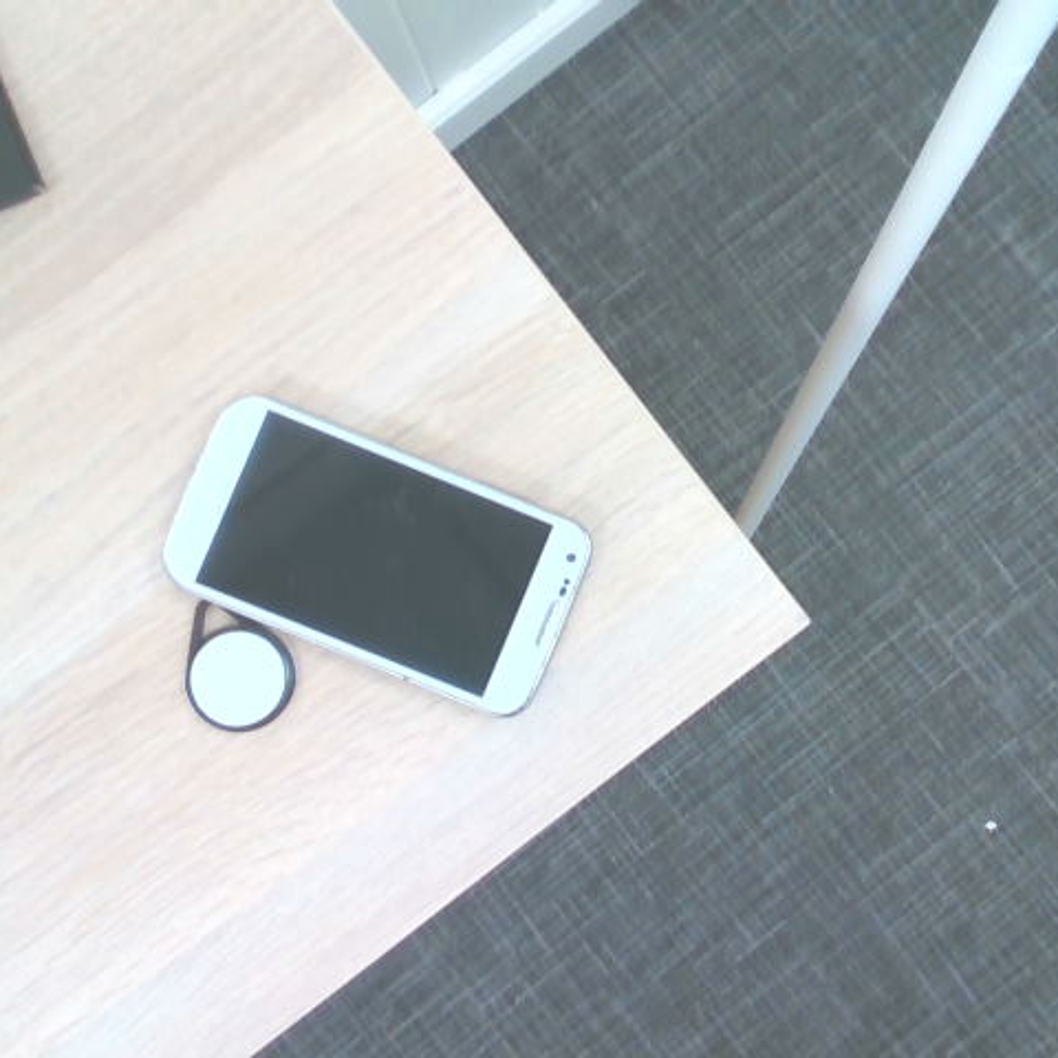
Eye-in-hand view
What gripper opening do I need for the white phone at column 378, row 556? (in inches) About 2.7in.
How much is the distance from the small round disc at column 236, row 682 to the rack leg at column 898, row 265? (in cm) About 31.5cm.
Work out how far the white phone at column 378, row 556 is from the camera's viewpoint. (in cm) About 44.2cm.
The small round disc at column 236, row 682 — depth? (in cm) About 44.2cm.
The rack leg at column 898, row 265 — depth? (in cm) About 56.5cm.
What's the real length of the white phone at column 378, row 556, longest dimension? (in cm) About 13.2cm.
